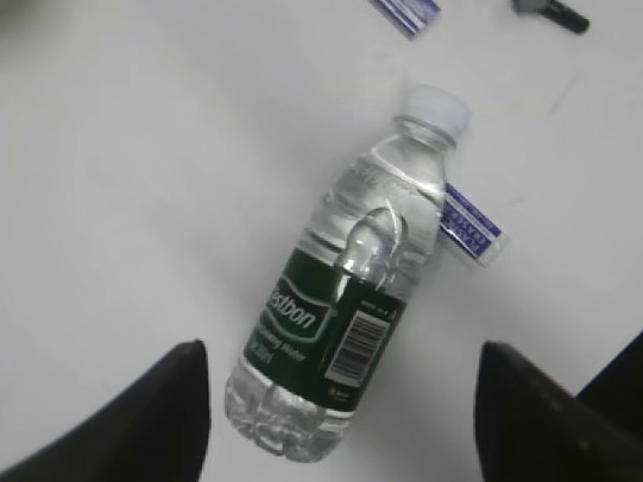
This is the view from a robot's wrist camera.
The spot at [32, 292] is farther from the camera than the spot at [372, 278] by five centimetres.
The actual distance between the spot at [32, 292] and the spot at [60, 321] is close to two centimetres.
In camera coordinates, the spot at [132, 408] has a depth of nine centimetres.
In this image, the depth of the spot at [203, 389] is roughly twelve centimetres.
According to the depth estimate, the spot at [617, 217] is thirty-one centimetres from the camera.
